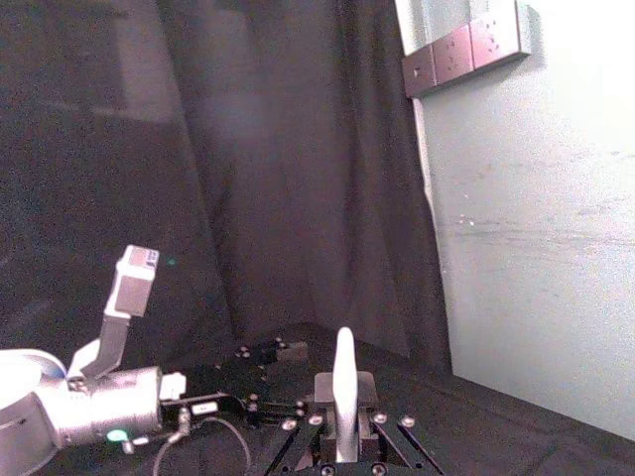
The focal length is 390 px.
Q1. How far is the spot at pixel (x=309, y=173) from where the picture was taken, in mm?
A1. About 873 mm

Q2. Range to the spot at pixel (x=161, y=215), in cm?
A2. About 75.5 cm

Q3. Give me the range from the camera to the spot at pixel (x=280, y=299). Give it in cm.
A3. About 89.6 cm

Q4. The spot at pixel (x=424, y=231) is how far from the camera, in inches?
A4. About 35.1 in

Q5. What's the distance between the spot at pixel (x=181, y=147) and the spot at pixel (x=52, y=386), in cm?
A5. About 52.6 cm

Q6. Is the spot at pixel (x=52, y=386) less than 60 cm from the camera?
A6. Yes

